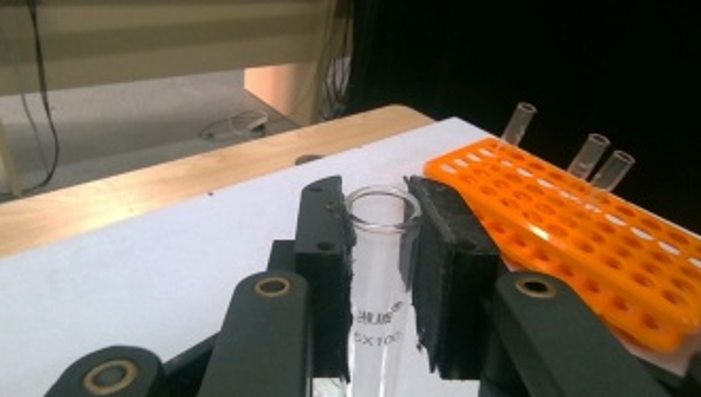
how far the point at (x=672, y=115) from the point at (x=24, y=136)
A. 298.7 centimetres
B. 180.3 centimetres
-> B. 180.3 centimetres
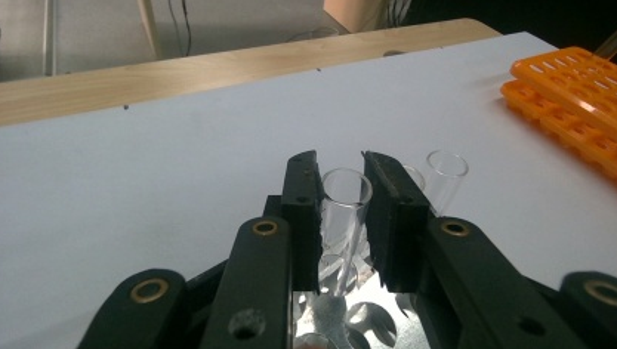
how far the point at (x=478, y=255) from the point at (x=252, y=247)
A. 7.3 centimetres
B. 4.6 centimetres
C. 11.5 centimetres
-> B. 4.6 centimetres
